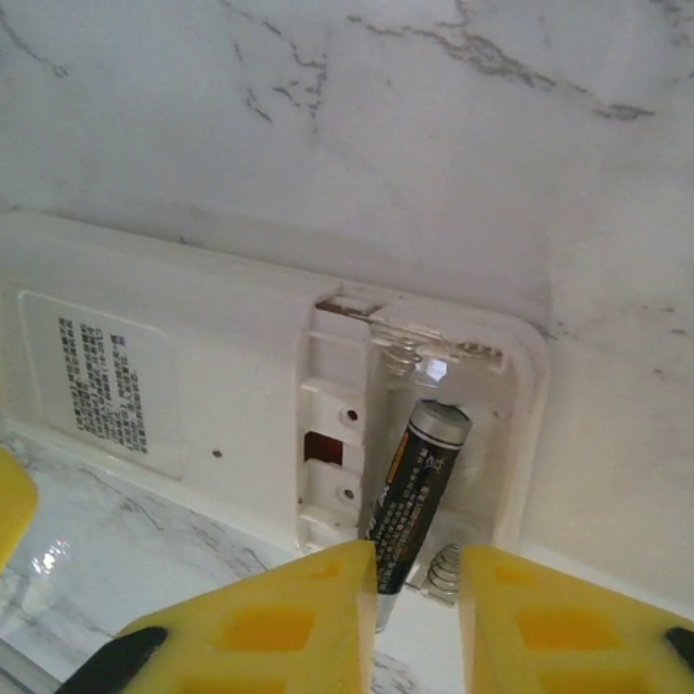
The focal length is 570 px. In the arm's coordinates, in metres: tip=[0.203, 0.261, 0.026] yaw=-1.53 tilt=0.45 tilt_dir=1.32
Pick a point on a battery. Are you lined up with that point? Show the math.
Battery: at (412, 485)
Going straight down, the gripper lands at: (420, 568)
Gap right in the picture ≈ -0.001 m
Gap up in the picture ≈ 0.015 m
Picture right, in the arm's axes = (cos(yaw), sin(yaw)) = (cos(-1.53), sin(-1.53)) = (0.041, -0.999)
Picture up, in the arm's axes = (-sin(yaw), cos(yaw)) = (0.999, 0.041)
Move = gap right * picture right + gap up * picture up = -0.001 * (0.041, -0.999) + 0.015 * (0.999, 0.041) = (0.015, 0.002) m
New position = tip + move = (0.203, 0.261) + (0.015, 0.002) = (0.218, 0.263) m
Distance to move = sqrt(0.015^2 + 0.002^2) = 0.015 m
Lined up (within 0.02 m)? 0.015 < 0.02, so yes
